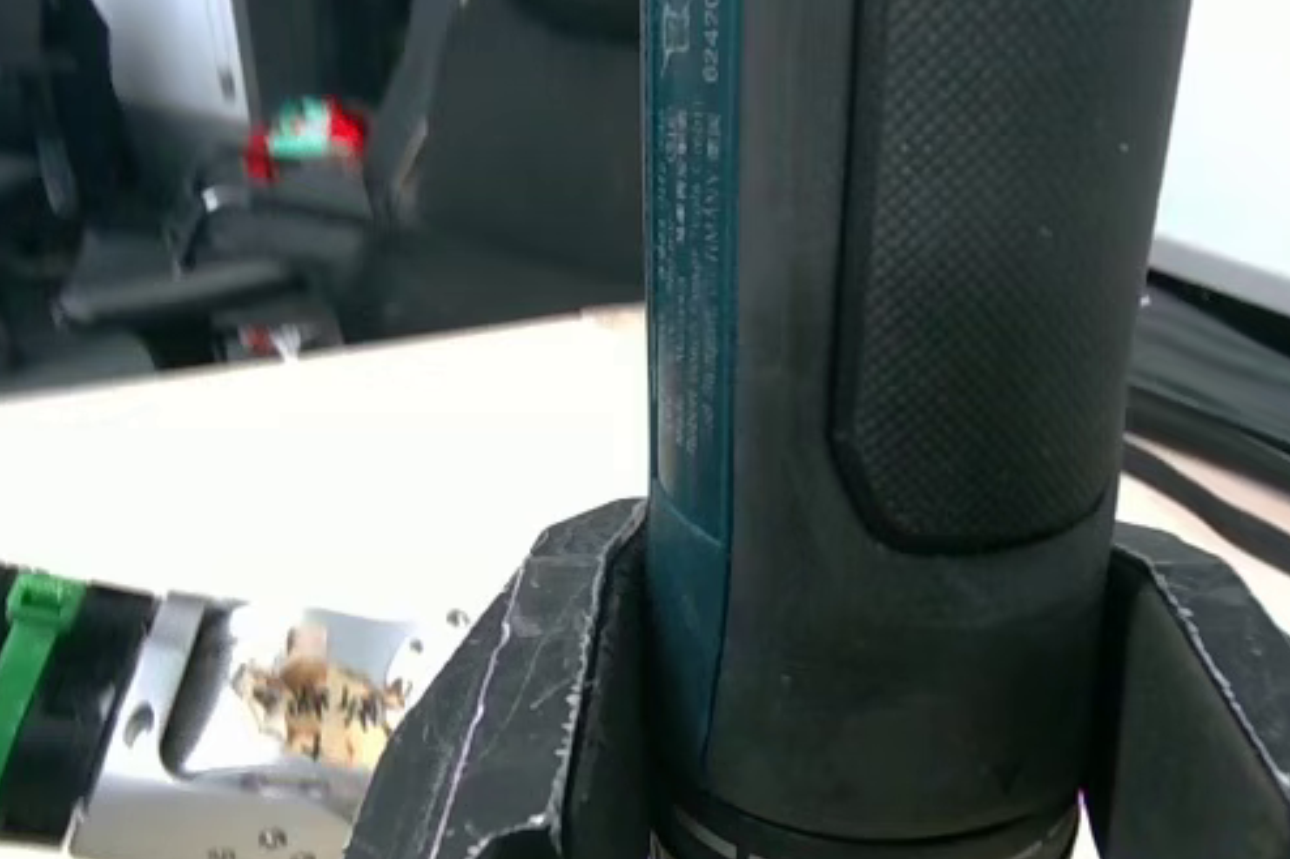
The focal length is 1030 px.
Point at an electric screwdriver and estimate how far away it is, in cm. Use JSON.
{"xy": [917, 3], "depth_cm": 5.7}
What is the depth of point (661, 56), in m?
0.066
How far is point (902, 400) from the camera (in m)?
0.063
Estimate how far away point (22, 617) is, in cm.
20.9
